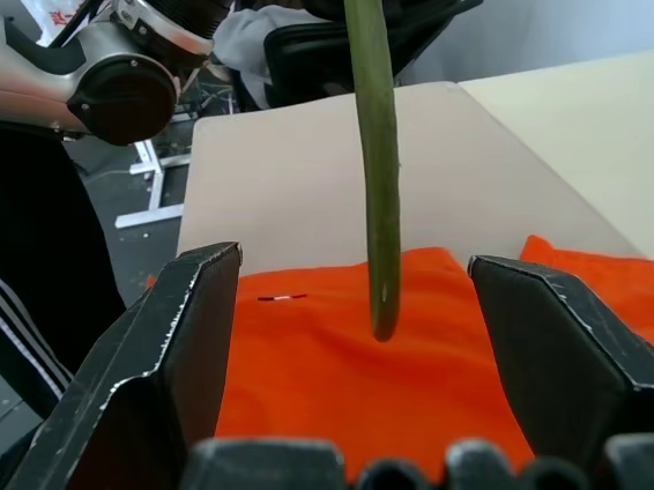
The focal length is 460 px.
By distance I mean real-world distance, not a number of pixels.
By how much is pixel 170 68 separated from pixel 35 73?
0.080 m

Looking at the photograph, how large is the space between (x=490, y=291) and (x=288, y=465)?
61mm

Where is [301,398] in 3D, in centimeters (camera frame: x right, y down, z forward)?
(-1.5, 9.0, 27.0)

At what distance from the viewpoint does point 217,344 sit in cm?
7.9

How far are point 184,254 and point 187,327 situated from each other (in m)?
0.022

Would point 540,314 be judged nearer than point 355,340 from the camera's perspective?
Yes

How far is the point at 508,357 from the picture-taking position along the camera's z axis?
8.6 cm

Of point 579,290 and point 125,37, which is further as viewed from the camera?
point 125,37

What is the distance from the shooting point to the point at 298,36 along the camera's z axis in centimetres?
92.5

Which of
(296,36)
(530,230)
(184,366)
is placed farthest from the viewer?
(296,36)

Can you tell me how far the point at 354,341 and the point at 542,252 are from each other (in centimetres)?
17.6

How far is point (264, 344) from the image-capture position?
11.93 inches

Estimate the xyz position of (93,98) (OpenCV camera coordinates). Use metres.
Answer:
(-0.150, -0.094, 0.287)

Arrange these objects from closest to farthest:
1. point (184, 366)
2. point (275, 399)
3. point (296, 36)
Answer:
point (184, 366), point (275, 399), point (296, 36)

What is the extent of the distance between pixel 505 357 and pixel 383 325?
3.2 centimetres

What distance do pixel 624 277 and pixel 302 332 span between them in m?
0.233

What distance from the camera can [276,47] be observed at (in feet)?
3.079

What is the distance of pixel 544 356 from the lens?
73mm

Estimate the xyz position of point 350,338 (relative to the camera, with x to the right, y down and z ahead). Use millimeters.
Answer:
(15, 59, 293)

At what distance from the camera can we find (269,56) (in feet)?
3.121

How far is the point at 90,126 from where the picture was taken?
30.1cm

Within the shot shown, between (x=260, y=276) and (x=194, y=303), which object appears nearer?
(x=194, y=303)

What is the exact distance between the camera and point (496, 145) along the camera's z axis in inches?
20.77
